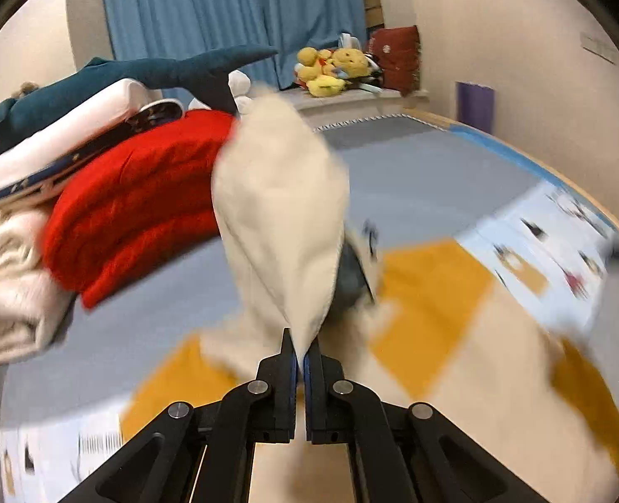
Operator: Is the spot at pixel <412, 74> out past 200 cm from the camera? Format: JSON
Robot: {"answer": false}
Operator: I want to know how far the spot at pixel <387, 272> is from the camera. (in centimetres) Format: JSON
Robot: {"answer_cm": 36.8}
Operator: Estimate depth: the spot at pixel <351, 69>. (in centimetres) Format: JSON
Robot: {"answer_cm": 92.8}
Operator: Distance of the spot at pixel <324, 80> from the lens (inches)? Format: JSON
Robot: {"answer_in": 34.2}
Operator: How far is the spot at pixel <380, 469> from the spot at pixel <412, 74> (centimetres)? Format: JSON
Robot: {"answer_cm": 134.7}
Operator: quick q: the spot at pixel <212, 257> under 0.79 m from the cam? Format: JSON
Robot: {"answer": true}
